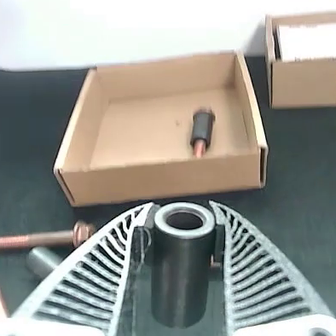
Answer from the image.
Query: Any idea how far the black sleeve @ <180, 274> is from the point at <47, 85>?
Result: 40.5cm
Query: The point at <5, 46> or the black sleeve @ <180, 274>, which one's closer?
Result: The black sleeve @ <180, 274>
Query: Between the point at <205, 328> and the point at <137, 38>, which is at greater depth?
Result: The point at <137, 38>
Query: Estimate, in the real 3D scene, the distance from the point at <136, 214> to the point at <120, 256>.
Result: 2.2cm
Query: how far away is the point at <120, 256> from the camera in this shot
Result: 10.8cm
